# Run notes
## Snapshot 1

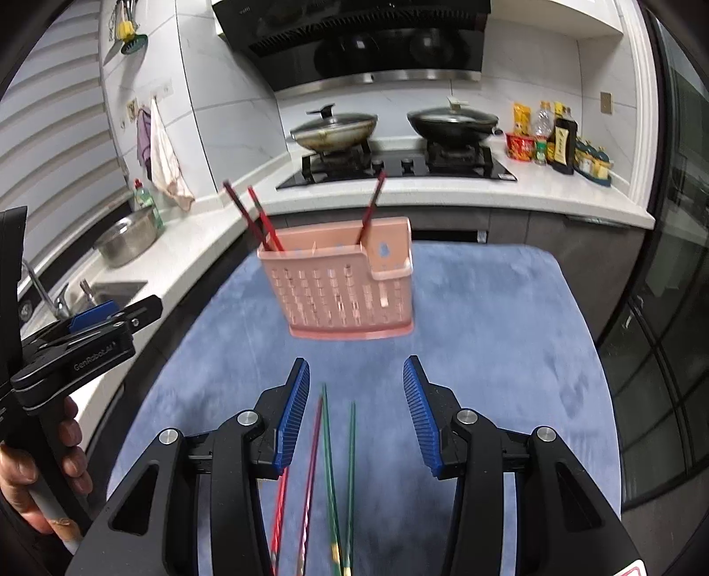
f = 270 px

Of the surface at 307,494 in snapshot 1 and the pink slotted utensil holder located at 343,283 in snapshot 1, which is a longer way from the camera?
The pink slotted utensil holder located at 343,283 in snapshot 1.
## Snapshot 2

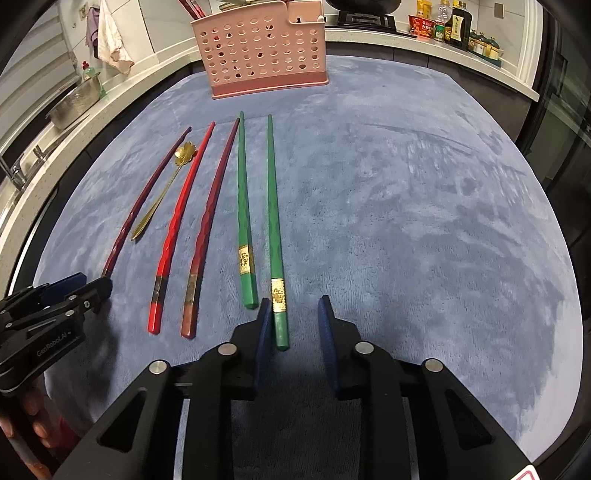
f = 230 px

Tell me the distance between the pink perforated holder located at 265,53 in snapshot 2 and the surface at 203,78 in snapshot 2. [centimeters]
They're about 25.8 centimetres apart.
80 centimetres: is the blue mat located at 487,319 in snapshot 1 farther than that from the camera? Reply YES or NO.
NO
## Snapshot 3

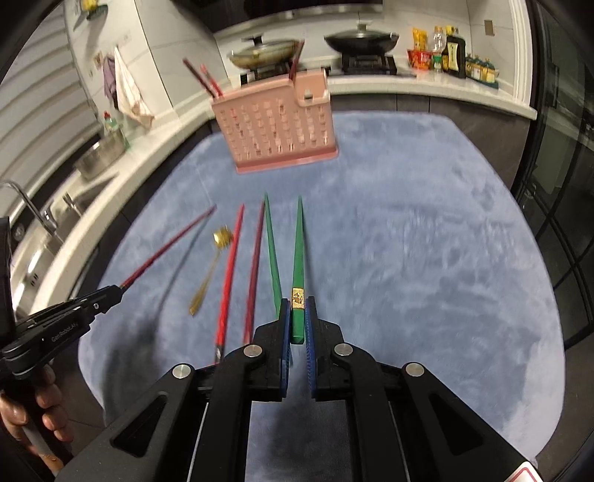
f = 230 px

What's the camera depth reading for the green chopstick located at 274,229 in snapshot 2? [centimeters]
Approximately 15.4 centimetres.
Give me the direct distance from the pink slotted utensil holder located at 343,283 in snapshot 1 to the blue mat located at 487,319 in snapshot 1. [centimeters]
Close to 22.3 centimetres.
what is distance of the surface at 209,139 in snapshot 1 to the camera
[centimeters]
68.4 centimetres or so.
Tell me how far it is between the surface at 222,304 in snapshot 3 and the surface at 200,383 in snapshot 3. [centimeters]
17.7 centimetres
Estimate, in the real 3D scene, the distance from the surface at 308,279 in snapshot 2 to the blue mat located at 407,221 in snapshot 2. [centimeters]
roughly 8.0 centimetres
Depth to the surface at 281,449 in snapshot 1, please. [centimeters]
Its depth is about 6.9 centimetres.
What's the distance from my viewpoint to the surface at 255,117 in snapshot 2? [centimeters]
Somewhere near 24.7 centimetres.
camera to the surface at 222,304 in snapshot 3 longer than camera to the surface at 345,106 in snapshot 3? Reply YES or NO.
NO
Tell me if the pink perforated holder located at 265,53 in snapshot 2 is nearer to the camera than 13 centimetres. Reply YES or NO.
NO
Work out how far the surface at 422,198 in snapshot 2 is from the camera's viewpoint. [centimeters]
It's roughly 15.7 centimetres from the lens.
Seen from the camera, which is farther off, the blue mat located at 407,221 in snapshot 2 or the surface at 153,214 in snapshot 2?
The surface at 153,214 in snapshot 2 sits farther back.
